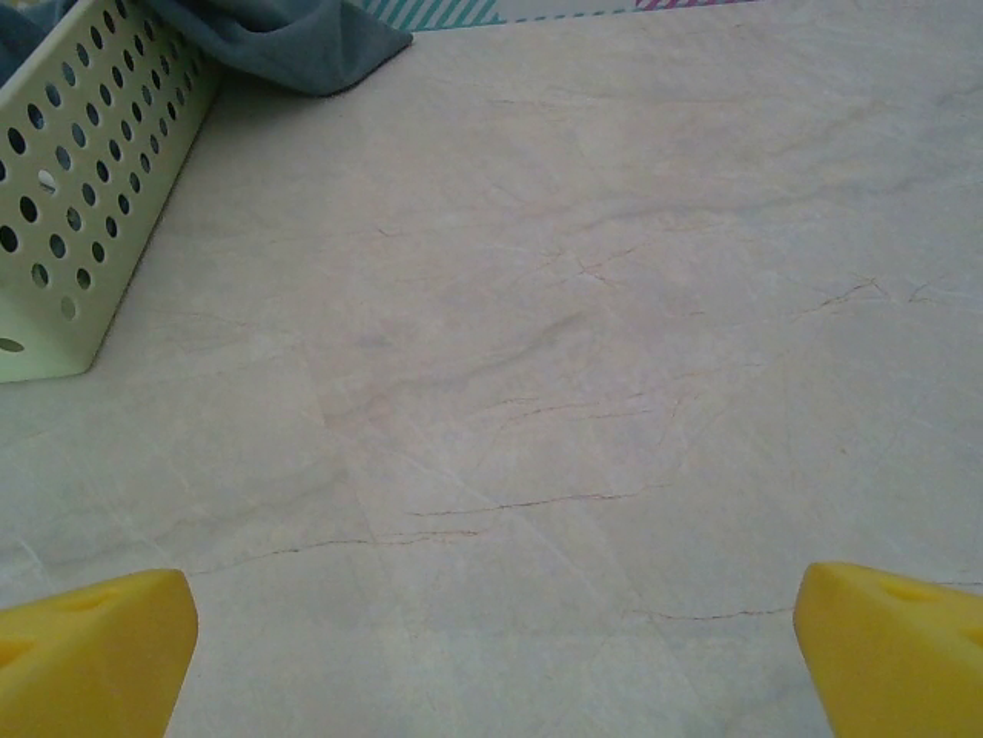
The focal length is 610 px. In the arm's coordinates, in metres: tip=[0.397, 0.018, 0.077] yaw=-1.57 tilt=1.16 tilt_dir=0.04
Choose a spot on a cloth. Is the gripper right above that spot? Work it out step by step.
Cloth: at (315, 46)
Spot straight below the gripper: (519, 694)
Error right in the image ≈ -0.092 m
Error up in the image ≈ 0.293 m
Image right, in the arm's axes = (cos(yaw), sin(yaw)) = (cos(-1.57), sin(-1.57)) = (0.001, -1.000)
Image up, in the arm's axes = (-sin(yaw), cos(yaw)) = (1.000, 0.001)
Move = error right × image right + error up × image up = -0.092 × (0.001, -1.000) + 0.293 × (1.000, 0.001) = (0.293, 0.092) m
Target = tip + move = (0.397, 0.018) + (0.293, 0.092) = (0.690, 0.110) m
Length of the move = √(0.293² + 0.092²) = 0.307 m
Lined up (within 0.02 m)? 0.307 ≥ 0.02, so no
